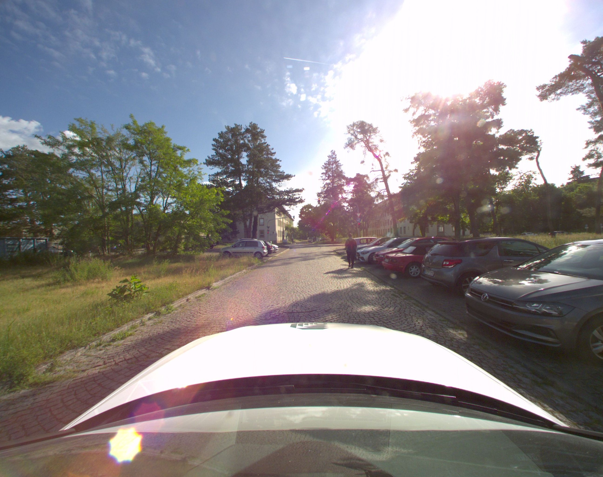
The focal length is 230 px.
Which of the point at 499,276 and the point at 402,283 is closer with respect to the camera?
the point at 499,276

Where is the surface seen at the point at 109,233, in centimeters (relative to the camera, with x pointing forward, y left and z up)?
(1755, 1527, 26)

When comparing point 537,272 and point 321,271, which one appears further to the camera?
point 321,271

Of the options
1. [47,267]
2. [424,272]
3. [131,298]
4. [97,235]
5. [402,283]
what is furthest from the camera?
[97,235]

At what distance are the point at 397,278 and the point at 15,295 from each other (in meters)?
11.8

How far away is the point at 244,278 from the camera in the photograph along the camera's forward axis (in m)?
9.33

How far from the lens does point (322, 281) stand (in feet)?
25.2

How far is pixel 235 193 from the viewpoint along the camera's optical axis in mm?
38044

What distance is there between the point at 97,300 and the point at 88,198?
1341 cm

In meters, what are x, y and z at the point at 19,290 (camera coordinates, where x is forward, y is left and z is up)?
(7.47, 9.48, -1.73)

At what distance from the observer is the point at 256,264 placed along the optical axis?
46.0 feet

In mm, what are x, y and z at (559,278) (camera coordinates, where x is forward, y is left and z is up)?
(3063, -3442, -549)

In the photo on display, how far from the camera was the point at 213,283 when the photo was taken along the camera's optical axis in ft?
25.4

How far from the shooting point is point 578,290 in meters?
2.81

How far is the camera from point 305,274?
31.2 ft

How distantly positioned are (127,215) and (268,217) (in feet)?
170

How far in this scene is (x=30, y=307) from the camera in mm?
5312

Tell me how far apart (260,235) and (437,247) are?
6296 centimetres

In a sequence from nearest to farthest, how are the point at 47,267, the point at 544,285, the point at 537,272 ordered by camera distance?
the point at 544,285
the point at 537,272
the point at 47,267

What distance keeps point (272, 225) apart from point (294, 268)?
5653 centimetres

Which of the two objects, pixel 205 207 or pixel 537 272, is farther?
pixel 205 207

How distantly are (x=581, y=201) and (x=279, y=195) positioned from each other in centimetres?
10788

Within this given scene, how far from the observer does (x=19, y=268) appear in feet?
38.8
